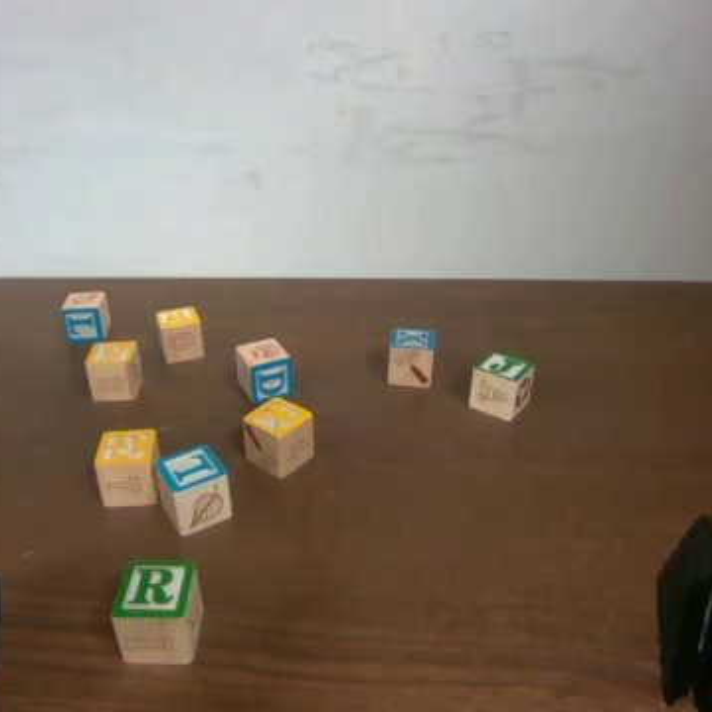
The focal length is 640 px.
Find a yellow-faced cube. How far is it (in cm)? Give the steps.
Pixel: (277, 426)
Edges: (278, 398), (278, 477)
Span in pixels = 477 - 398 = 79 px
Actual span ~ 4.7 cm
Depth = focal length * actual span / span in pixels = 640 * 4.7 / 79 = 38.1 cm
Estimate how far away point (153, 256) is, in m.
0.633
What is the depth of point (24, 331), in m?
0.547
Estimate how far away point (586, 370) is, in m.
0.472
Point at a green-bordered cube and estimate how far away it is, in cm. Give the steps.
Pixel: (159, 592)
Edges: (157, 562), (157, 663)
Span in pixels = 663 - 562 = 101 px
Actual span ~ 4.1 cm
Depth = focal length * actual span / span in pixels = 640 * 4.1 / 101 = 26.0 cm
